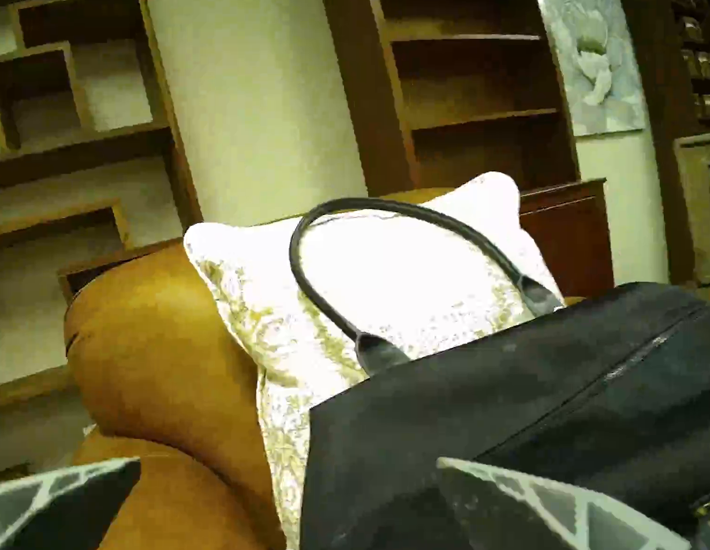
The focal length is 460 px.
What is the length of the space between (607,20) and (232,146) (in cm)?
245.8

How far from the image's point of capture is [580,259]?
199.3cm

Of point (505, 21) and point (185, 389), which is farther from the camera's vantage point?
point (505, 21)

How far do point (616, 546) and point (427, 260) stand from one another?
1.369ft

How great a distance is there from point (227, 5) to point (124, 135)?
0.762 m

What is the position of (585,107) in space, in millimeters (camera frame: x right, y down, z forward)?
(1282, -936, 2605)

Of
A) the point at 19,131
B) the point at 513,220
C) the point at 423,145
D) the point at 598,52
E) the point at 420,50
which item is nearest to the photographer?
the point at 513,220

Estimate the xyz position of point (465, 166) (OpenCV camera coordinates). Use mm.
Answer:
(496, -488, 2129)

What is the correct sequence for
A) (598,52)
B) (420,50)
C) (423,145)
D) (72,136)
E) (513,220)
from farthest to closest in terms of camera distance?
1. (598,52)
2. (423,145)
3. (420,50)
4. (72,136)
5. (513,220)

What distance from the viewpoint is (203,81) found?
5.401 ft

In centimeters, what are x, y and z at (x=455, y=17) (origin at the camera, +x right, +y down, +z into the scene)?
(46.3, -116.2, 211.6)

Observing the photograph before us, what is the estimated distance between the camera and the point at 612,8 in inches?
108.07

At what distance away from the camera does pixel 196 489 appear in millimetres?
457

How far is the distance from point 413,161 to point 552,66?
917 mm

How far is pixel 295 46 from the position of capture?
1.813 metres

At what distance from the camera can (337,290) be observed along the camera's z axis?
45.6 centimetres

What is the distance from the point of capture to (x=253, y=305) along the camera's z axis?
46.3cm

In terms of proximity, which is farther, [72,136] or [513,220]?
[72,136]

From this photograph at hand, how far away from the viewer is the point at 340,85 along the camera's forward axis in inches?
74.88

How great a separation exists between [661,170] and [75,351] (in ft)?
11.418

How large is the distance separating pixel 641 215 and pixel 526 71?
1346mm

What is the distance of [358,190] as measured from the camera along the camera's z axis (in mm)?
1929

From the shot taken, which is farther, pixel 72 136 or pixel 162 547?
pixel 72 136
